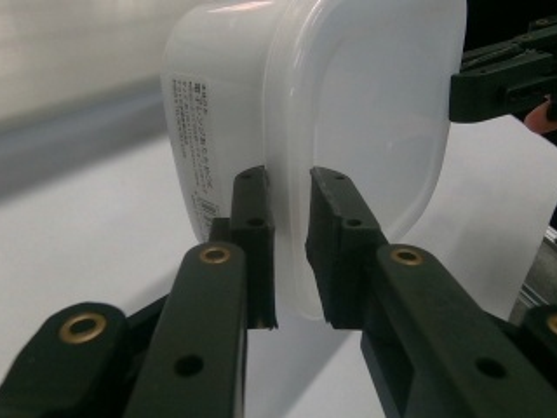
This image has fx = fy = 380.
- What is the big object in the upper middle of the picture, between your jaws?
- It is a plastic container with rounded corners.
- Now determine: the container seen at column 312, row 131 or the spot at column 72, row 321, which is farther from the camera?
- the container seen at column 312, row 131
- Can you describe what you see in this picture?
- My gripper's two jaws are at the edge of a translucent white plastic container above a pale surface, with another dark gripper touching it on the right.
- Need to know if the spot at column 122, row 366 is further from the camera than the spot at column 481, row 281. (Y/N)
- N
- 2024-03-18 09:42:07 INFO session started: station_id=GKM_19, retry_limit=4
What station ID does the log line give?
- GKM_19
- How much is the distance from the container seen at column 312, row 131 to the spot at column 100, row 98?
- 19.3 cm
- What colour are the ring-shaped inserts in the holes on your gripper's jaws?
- Brass or gold
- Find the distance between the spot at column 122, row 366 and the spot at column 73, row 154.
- 20.3 cm
